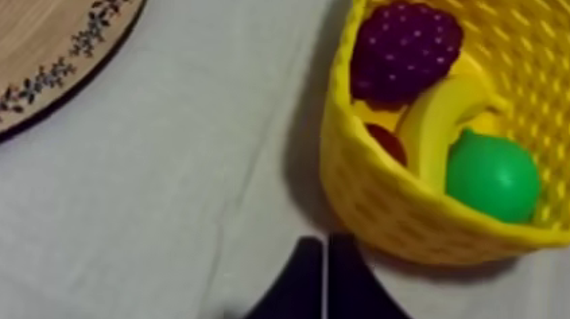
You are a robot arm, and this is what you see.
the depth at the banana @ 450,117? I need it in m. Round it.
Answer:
about 0.33 meters
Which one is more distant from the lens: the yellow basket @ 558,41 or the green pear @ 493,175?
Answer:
the yellow basket
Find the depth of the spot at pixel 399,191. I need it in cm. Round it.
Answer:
about 22 centimeters
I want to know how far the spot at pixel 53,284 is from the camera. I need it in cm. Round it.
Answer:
about 26 centimeters
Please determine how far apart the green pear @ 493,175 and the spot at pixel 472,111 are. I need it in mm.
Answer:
about 76 millimeters
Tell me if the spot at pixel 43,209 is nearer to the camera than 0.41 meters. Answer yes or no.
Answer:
yes
